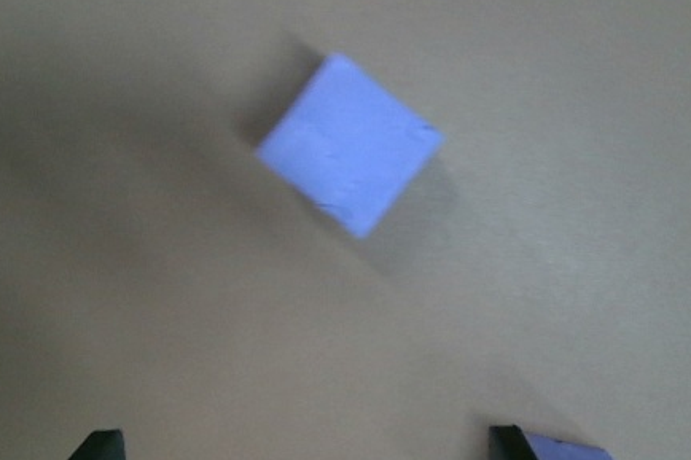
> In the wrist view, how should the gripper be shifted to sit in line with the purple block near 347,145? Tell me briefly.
Shift 1.1 centimeters right and 7.6 centimeters up.
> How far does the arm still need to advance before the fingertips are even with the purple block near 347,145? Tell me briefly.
That'd be 12.2 centimeters.
